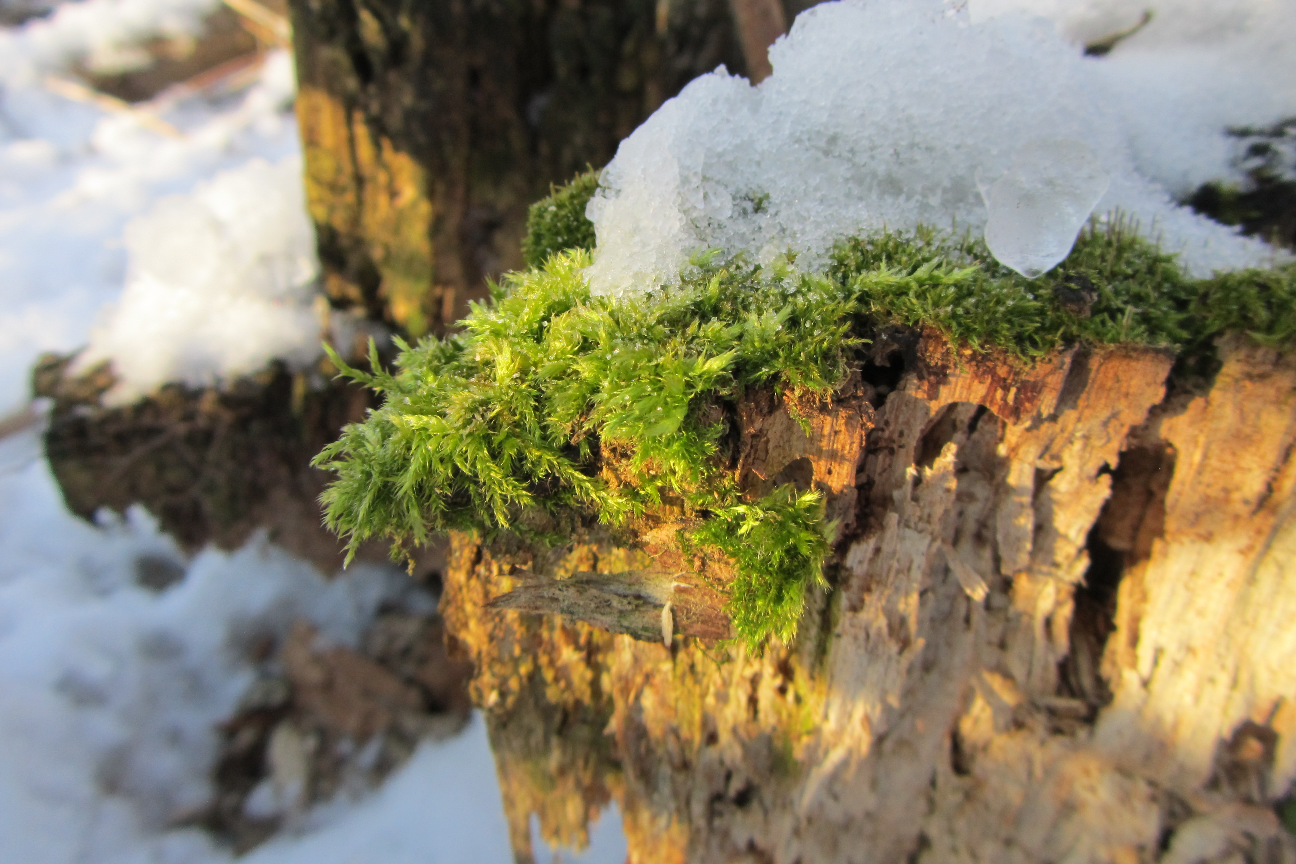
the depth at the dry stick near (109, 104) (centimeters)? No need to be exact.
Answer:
Maybe 53cm.
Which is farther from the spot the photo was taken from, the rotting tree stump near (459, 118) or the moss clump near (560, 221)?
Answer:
The rotting tree stump lies farther out.
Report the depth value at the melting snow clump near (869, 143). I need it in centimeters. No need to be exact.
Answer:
The melting snow clump near (869, 143) sits about 14cm away.
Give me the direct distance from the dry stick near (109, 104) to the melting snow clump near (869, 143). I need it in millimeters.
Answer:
roughly 553mm
